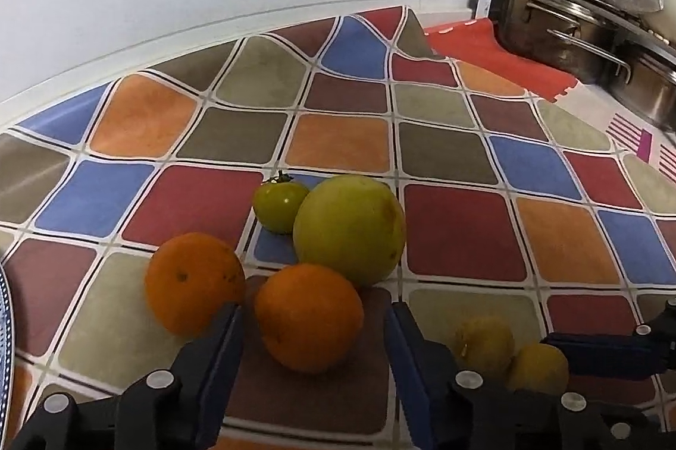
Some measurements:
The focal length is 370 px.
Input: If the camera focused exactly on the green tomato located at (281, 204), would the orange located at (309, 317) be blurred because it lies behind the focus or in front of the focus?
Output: in front of the focus
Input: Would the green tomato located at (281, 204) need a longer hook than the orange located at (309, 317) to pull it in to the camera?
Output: yes
